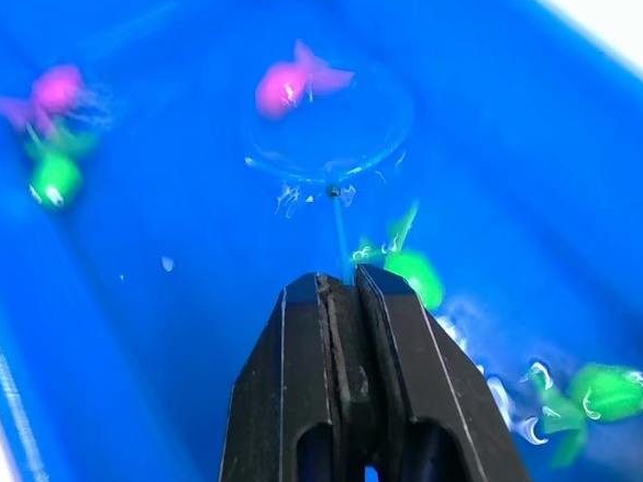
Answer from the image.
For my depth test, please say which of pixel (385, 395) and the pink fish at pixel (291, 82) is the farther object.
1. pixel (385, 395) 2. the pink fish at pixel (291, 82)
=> 2. the pink fish at pixel (291, 82)
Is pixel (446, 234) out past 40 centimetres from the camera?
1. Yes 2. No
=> 2. No
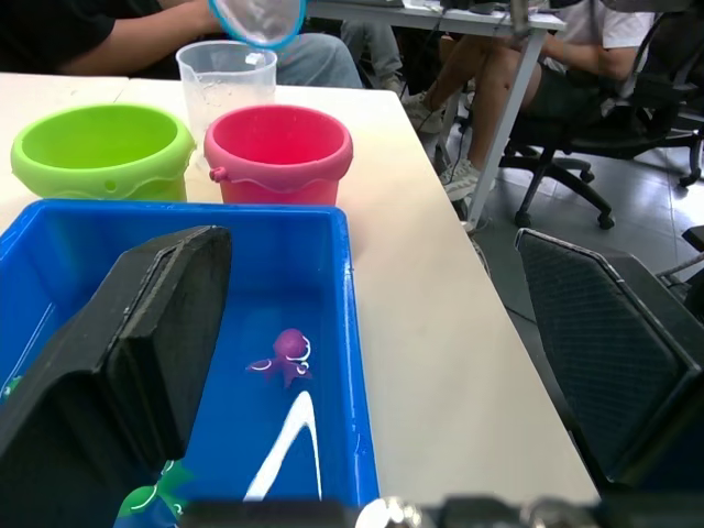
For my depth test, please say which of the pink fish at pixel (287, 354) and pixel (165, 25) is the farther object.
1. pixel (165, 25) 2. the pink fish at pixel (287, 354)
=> 1. pixel (165, 25)
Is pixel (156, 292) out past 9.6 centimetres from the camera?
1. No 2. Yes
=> 1. No
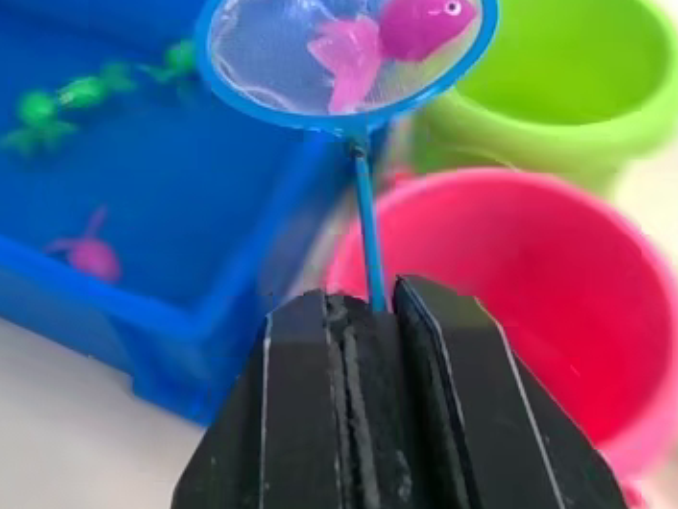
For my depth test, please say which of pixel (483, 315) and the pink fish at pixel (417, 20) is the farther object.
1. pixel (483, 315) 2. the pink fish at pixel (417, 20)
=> 2. the pink fish at pixel (417, 20)
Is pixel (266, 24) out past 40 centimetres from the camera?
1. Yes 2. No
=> 2. No
